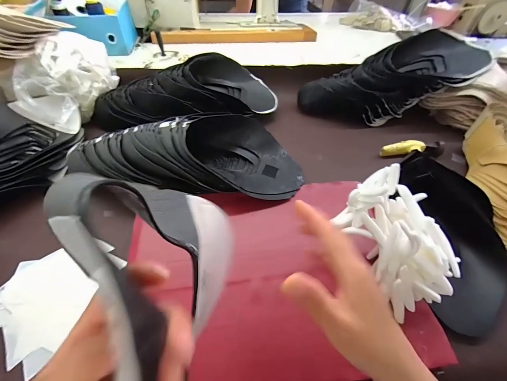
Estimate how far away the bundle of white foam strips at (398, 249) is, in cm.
31.6
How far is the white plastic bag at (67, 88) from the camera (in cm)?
55.8
